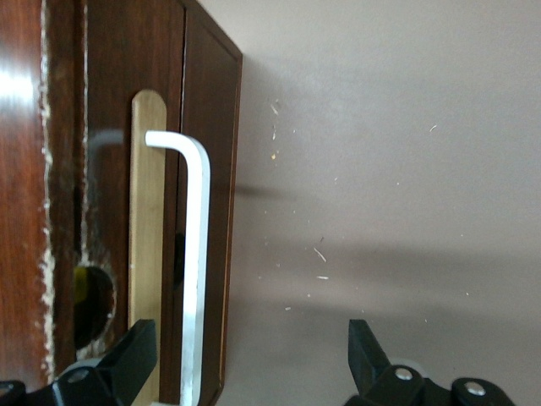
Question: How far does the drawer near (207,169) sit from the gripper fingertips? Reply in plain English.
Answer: approx 8.5 cm

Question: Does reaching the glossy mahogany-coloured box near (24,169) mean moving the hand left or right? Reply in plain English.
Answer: Left, no doubt.

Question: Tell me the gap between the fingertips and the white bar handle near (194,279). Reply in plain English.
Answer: 3.9 cm, roughly.

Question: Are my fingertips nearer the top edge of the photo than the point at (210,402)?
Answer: Yes.

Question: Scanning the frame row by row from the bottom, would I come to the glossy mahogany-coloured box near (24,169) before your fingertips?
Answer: No.

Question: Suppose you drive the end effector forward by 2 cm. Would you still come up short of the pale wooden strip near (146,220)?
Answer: no

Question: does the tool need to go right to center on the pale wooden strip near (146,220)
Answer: no

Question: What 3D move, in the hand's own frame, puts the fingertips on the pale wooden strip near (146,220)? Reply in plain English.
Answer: Shift 5.5 cm to the left, 5.5 cm up and 1.0 cm forward.

